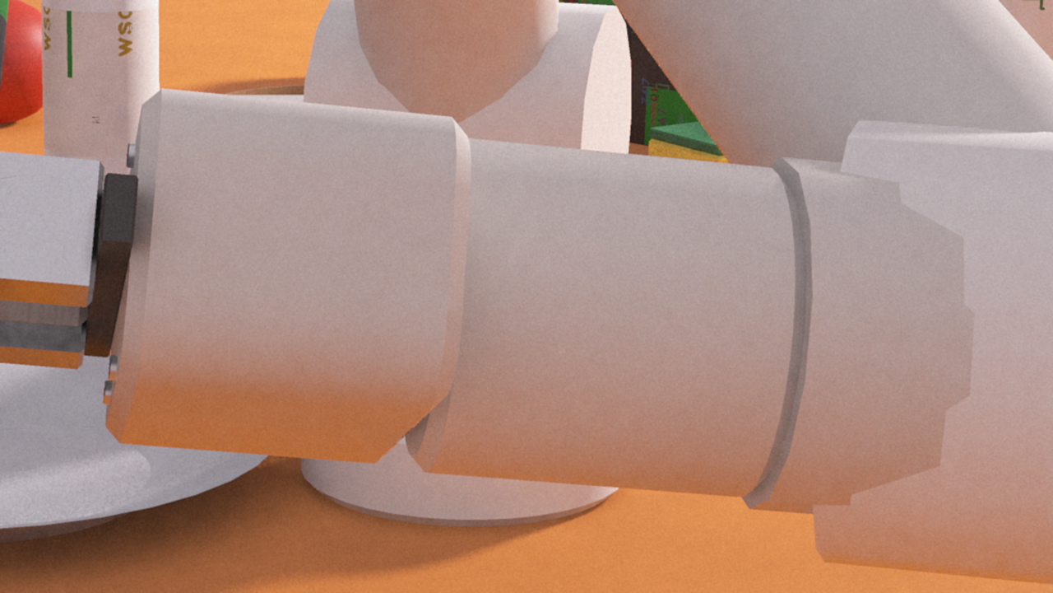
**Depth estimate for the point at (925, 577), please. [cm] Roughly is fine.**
Depth: 101 centimeters.

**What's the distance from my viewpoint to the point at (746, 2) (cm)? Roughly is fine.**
Maybe 67 centimeters.

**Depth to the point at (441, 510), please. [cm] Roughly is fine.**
It's 105 centimeters away.

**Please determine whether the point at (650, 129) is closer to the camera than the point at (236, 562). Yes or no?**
no

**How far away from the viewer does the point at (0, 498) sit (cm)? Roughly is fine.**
About 106 centimeters.

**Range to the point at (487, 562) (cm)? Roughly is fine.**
That's 102 centimeters.

